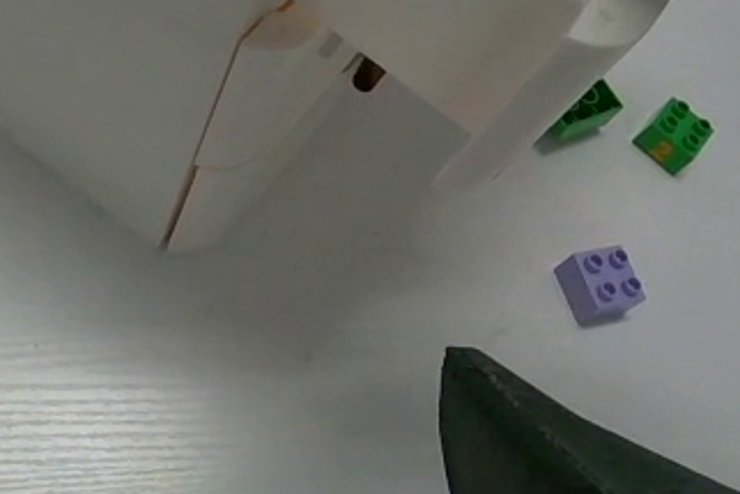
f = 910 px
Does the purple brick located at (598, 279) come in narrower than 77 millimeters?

Yes.

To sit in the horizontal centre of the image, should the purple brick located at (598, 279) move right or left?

Left.

